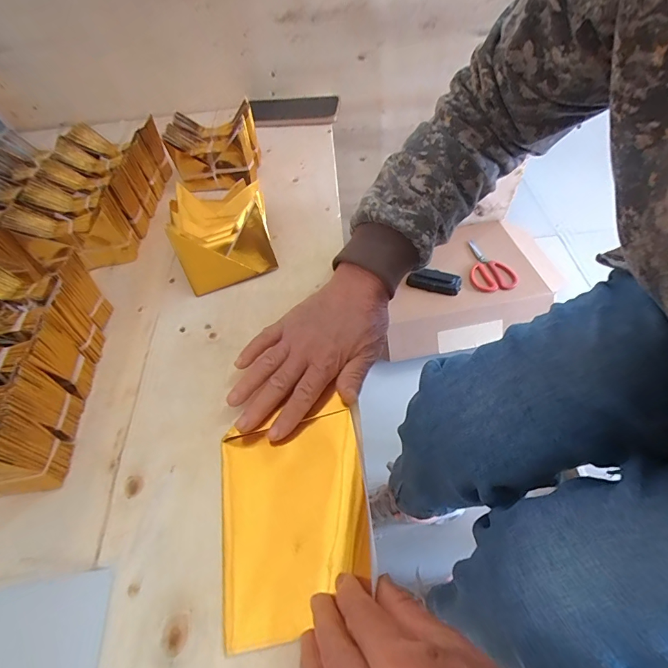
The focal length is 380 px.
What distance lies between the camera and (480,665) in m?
0.18

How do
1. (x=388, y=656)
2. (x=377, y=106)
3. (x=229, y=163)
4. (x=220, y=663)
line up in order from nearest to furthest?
1. (x=388, y=656)
2. (x=220, y=663)
3. (x=229, y=163)
4. (x=377, y=106)

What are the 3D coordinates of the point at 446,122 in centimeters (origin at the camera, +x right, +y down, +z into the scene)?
(9.8, -18.4, 33.3)

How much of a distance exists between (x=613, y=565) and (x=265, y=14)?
75.2 centimetres

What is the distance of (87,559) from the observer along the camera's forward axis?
0.27 m

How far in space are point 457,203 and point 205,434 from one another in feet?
0.99

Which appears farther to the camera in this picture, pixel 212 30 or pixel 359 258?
pixel 212 30

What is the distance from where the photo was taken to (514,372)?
0.27 metres

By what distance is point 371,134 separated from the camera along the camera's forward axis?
29.58 inches

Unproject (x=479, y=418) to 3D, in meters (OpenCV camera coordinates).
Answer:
(0.100, 0.058, 0.263)

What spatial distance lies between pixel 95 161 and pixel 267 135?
0.26 metres

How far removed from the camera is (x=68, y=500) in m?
0.30

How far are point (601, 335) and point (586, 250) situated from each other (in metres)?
0.89

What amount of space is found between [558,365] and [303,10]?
24.61 inches

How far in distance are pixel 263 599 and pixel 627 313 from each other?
1.157 ft

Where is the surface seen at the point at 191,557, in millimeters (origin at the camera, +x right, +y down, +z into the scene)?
(-100, 158, 270)

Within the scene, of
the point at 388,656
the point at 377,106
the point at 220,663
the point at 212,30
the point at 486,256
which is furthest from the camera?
the point at 486,256

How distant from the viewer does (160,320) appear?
0.40 meters

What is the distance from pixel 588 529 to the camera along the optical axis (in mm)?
213

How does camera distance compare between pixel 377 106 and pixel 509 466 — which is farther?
pixel 377 106

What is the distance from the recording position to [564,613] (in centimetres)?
19.5

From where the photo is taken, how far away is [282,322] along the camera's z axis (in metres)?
0.35

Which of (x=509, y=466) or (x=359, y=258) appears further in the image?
(x=359, y=258)
